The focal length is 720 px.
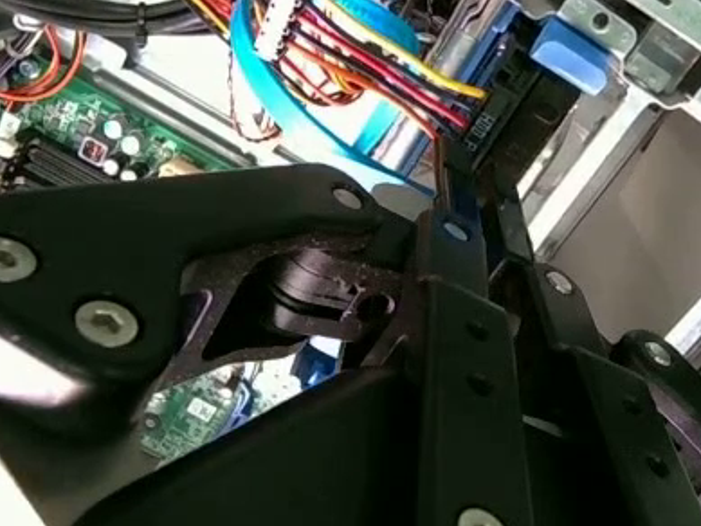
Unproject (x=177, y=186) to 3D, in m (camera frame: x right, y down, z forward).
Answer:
(-0.023, -0.010, 0.096)

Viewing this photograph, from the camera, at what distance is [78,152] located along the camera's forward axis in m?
0.332

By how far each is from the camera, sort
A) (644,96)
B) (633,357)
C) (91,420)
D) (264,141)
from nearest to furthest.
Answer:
(91,420), (633,357), (644,96), (264,141)

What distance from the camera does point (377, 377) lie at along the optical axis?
0.089 meters

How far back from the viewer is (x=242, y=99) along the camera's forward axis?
318 mm

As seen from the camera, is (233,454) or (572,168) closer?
(233,454)

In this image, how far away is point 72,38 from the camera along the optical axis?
305mm

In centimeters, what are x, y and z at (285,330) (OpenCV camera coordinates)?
(-1.0, 1.1, 11.5)

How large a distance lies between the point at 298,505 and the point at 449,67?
120mm

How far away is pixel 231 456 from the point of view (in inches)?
2.79

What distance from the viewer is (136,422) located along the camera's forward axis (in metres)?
0.075

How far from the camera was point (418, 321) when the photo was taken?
0.093 meters

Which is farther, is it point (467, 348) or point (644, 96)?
point (644, 96)

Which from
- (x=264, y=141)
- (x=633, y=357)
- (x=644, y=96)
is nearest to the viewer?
(x=633, y=357)

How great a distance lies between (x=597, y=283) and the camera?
0.273m

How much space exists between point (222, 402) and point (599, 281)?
8.32 inches

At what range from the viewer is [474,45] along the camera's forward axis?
16.0 centimetres

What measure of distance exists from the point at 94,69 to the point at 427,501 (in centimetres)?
30.6

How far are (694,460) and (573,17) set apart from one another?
0.092 m

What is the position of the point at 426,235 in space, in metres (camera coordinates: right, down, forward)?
(0.012, -0.005, 0.115)

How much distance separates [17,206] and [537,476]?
0.067m

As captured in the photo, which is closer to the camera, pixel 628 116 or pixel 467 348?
pixel 467 348
